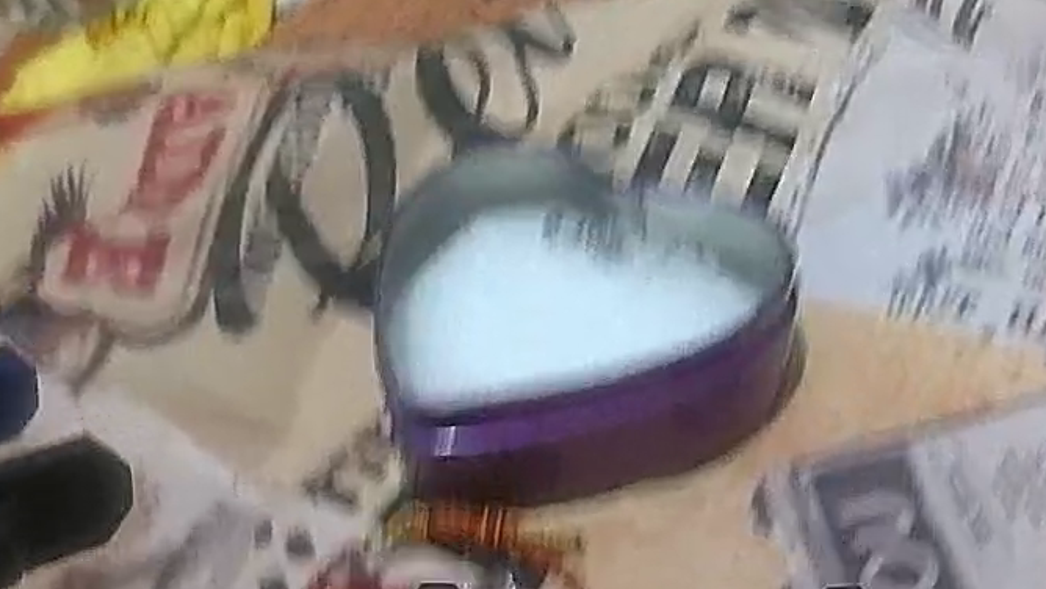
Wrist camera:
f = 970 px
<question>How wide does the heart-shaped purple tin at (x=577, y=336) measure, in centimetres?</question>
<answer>Approximately 9.3 cm.</answer>
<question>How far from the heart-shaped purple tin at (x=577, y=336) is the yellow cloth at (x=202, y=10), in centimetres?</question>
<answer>Approximately 49.9 cm.</answer>
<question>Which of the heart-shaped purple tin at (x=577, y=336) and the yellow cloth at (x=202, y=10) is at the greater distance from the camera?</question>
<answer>the yellow cloth</answer>
